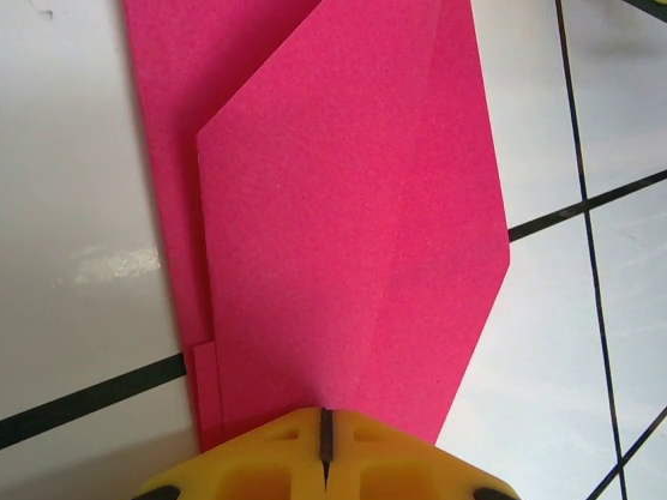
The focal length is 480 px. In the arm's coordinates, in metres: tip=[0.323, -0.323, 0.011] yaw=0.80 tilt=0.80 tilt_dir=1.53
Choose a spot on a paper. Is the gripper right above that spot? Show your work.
Paper: pixel (346, 235)
Going straight down, the gripper lands at: (314, 429)
Offset right in the picture ~ 0.006 m
Offset up in the picture ~ 0.040 m
Picture right, in the arm's axes = (cos(yaw), sin(yaw)) = (cos(0.80), sin(0.80)) = (0.697, 0.717)
Picture up, in the arm's axes = (-sin(yaw), cos(yaw)) = (-0.717, 0.697)
Move = offset right * picture right + offset up * picture up = 0.006 * (0.697, 0.717) + 0.040 * (-0.717, 0.697) = (-0.024, 0.032) m
New position = tip + move = (0.323, -0.323) + (-0.024, 0.032) = (0.299, -0.291) m
Distance to move = sqrt((-0.024)**2 + 0.032**2) = 0.040 m
Lined up (within 0.02 m)? 0.040 >= 0.02, so no
